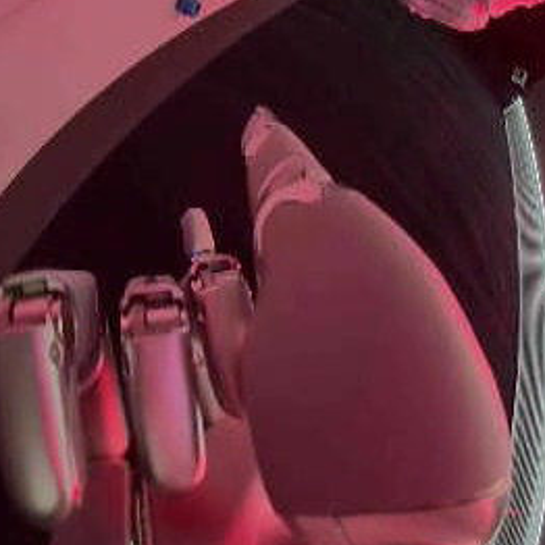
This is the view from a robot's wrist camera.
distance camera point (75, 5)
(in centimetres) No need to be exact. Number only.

13

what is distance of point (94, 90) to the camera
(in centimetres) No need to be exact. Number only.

21

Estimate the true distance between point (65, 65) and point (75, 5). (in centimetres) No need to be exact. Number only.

4

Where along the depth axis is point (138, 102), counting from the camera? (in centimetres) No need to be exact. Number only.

29

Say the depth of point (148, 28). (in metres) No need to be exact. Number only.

0.22

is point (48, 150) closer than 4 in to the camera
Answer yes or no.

no

